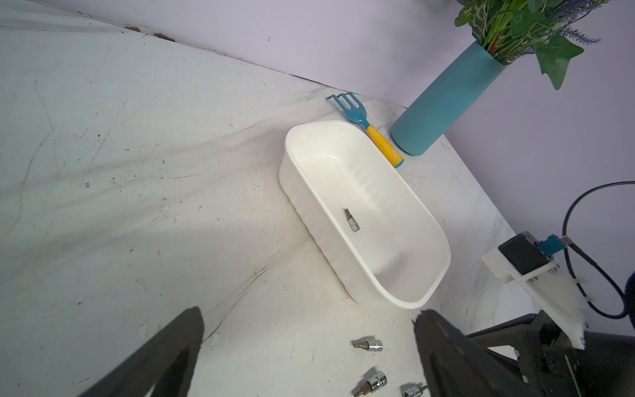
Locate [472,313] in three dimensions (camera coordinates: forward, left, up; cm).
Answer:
(34.7, -25.0, -17.2)

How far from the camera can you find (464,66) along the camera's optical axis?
0.41 meters

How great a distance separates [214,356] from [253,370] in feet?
0.12

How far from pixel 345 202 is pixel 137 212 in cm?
26.1

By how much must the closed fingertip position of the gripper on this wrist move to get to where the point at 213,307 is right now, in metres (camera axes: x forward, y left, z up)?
(0.112, 0.092, -0.047)

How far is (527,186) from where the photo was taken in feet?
2.00

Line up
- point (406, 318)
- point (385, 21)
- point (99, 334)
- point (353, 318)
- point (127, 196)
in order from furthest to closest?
point (385, 21), point (406, 318), point (353, 318), point (127, 196), point (99, 334)

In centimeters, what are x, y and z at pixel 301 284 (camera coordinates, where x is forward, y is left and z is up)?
(25.4, 1.2, -9.4)

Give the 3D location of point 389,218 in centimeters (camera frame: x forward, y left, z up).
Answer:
(36.2, -12.5, -3.5)

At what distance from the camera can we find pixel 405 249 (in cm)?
34.7

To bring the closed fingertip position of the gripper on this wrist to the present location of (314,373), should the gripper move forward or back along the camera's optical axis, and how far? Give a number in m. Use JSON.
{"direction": "forward", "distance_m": 0.118}

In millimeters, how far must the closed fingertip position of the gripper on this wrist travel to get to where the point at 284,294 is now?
156

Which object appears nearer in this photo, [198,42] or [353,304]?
[353,304]

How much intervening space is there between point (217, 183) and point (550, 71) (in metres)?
0.47

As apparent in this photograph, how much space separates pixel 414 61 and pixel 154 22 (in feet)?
1.81

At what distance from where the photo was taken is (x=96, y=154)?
0.23m

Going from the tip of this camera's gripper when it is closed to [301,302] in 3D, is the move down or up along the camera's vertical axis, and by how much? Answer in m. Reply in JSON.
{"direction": "down", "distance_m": 0.058}

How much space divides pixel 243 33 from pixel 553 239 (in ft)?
1.67

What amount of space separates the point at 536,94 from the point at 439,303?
0.63 meters

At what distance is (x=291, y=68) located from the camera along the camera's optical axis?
18.84 inches

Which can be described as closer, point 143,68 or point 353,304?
point 353,304

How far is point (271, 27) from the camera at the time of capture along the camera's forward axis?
1.340 feet

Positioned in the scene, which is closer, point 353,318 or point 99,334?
point 99,334

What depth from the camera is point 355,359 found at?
236mm

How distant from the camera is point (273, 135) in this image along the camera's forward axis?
363 mm

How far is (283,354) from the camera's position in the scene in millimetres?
210

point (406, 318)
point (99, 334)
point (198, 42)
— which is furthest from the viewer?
point (198, 42)
